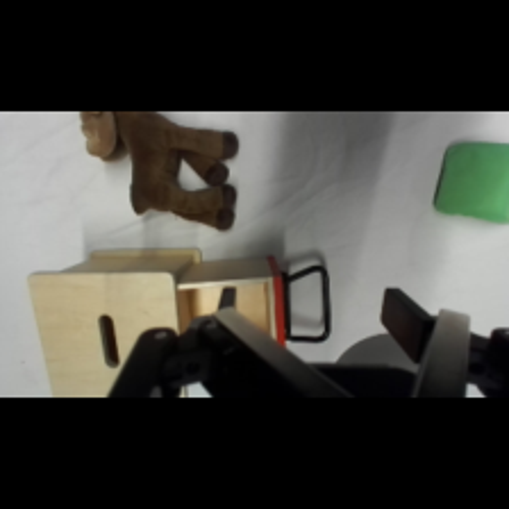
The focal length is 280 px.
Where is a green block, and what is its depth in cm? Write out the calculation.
Pixel: (473, 180)
Edge pixels: (471, 144), (471, 214)
Span in the image = 214 - 144 = 70 px
True span ~ 7.5 cm
Distance = focal length * true span / span in the image = 280 * 7.5 / 70 = 30.0 cm
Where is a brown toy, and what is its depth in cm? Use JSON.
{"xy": [157, 146], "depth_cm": 29.7}
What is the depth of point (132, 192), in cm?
31.8
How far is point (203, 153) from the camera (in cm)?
30.9
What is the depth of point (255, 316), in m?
0.375
